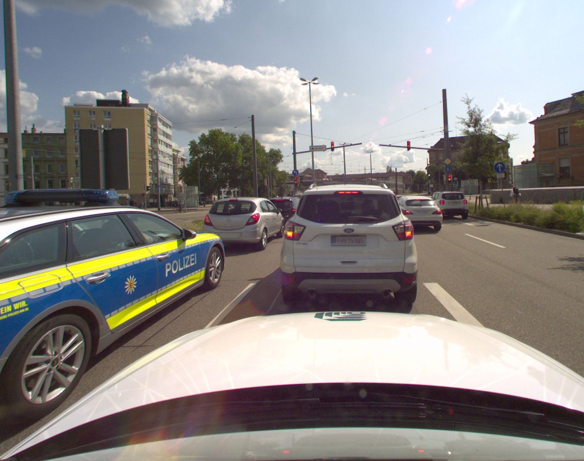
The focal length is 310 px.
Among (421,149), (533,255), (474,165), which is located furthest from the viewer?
(421,149)

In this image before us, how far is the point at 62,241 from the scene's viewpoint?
9.85 feet

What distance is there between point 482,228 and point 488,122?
879cm

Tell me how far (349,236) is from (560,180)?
1941 inches

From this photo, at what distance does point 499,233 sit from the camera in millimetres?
10640

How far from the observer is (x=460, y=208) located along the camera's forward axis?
54.6ft

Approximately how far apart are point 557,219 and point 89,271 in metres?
13.7

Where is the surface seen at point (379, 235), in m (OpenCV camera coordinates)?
(1.05, 0.06, 3.61)

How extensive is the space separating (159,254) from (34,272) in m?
1.38

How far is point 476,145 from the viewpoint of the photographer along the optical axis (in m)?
17.6

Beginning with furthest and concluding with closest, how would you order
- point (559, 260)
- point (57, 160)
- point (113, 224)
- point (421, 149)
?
point (57, 160) → point (421, 149) → point (559, 260) → point (113, 224)

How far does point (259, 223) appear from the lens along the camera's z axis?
878 centimetres

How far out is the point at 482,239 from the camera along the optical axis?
949cm

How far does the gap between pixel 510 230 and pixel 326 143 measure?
1853cm

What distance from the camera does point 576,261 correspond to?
244 inches

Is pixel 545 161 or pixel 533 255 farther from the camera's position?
pixel 545 161

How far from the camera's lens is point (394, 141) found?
93.8 ft

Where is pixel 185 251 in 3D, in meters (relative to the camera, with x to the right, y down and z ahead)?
(-1.40, 0.25, 4.56)

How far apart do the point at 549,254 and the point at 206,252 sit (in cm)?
776

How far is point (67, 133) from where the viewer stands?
73.6 m

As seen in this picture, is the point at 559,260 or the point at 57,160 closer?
the point at 559,260

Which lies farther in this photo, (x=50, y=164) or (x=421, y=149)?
(x=50, y=164)

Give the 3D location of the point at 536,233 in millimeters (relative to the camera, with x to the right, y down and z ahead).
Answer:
(8818, 149, 10201)
